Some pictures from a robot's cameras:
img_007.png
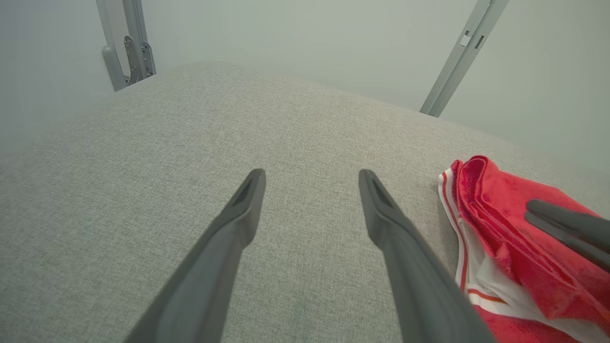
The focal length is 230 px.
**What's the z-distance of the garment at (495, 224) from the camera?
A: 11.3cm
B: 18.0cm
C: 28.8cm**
B: 18.0cm

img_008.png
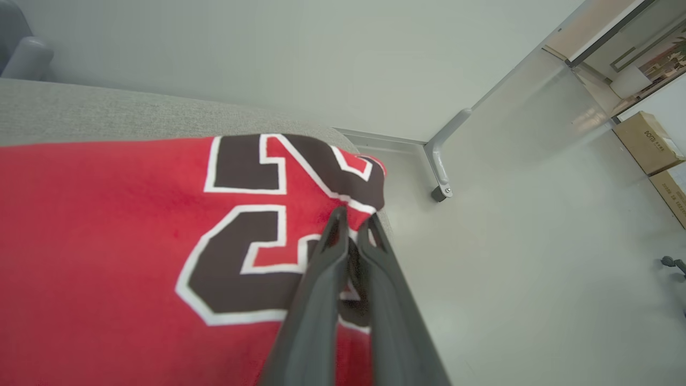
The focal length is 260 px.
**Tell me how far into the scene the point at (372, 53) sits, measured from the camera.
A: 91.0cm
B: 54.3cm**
B: 54.3cm

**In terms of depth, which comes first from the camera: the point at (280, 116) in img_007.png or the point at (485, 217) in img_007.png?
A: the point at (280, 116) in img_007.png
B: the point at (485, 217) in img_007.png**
B: the point at (485, 217) in img_007.png

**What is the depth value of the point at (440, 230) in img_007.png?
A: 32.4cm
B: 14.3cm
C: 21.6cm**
C: 21.6cm

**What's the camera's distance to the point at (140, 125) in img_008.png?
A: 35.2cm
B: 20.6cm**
B: 20.6cm

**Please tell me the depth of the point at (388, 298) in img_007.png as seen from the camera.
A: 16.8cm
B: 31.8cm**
A: 16.8cm

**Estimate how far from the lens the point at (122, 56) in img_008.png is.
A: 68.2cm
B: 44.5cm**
B: 44.5cm

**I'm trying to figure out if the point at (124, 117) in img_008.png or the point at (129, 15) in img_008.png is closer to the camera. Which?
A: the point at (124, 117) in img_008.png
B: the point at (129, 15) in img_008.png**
A: the point at (124, 117) in img_008.png

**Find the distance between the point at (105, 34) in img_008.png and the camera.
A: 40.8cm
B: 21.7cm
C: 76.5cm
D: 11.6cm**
A: 40.8cm

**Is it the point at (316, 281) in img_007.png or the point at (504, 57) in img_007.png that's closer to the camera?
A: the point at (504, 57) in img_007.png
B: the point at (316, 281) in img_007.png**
B: the point at (316, 281) in img_007.png

